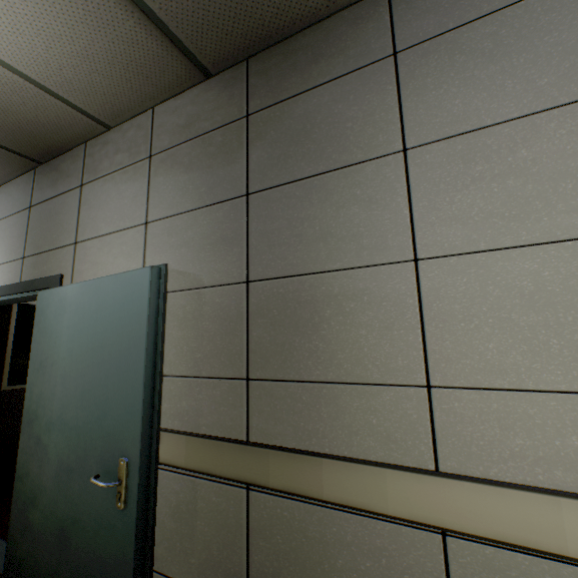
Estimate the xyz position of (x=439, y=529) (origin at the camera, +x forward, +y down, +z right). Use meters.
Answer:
(1.11, 0.81, 0.50)

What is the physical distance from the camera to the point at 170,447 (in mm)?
1691

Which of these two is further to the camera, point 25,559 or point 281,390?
point 25,559

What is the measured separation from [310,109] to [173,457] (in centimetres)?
193

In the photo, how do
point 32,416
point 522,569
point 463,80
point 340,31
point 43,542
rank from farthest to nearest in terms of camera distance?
point 32,416
point 43,542
point 340,31
point 463,80
point 522,569

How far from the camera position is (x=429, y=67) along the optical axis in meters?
1.38

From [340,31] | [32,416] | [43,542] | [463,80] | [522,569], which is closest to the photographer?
[522,569]

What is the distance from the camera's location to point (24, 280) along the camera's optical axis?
276cm

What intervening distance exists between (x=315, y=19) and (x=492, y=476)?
2170 millimetres

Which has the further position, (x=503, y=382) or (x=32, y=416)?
(x=32, y=416)

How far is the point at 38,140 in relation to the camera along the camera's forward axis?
2.54m

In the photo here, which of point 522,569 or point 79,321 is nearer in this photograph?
point 522,569

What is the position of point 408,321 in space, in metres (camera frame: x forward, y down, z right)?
(1.28, 0.13, 0.47)

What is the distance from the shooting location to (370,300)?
1.36 meters

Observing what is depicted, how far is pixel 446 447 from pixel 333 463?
16.8 inches

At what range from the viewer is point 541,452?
1054mm

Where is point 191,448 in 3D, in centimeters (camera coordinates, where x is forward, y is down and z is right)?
(163, 80, -49)

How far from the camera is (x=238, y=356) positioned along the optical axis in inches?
64.1

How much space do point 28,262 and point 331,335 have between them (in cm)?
287

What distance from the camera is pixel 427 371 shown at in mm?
1231

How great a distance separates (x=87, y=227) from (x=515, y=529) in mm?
2914

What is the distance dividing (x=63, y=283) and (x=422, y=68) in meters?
2.74

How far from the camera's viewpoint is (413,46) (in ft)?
4.67
